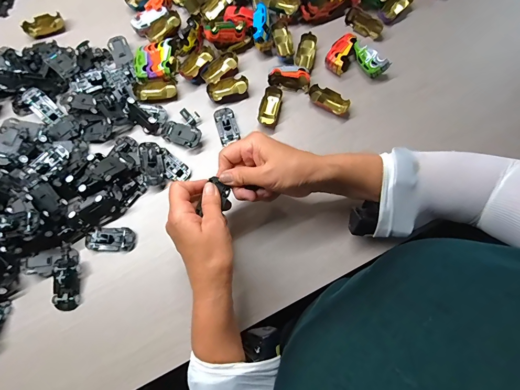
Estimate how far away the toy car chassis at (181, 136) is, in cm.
44.4
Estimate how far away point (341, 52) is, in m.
0.457
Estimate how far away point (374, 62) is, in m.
0.451
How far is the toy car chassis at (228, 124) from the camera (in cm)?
45.1
